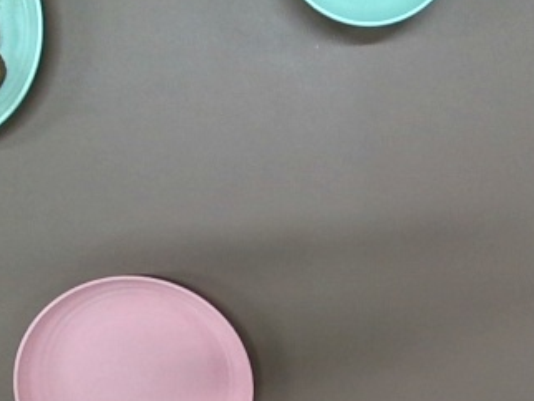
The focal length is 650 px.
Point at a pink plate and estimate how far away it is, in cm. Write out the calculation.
Location: (135, 381)
Edge pixels: (14, 386), (252, 386)
Size in pixels = 252 - 14 = 238 px
True size ≈ 19.8 cm
Distance from the camera = focal length * true size / size in pixels = 650 * 19.8 / 238 = 54.1 cm
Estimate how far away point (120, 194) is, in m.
0.525
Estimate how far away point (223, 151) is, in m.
0.522
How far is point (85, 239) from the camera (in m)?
0.532
